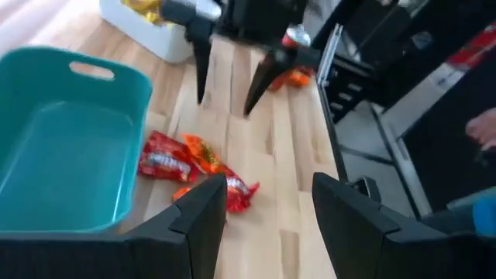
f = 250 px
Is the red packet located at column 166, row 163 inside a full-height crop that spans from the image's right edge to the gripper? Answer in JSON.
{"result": "no"}
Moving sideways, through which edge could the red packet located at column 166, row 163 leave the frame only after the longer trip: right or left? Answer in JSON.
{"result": "right"}
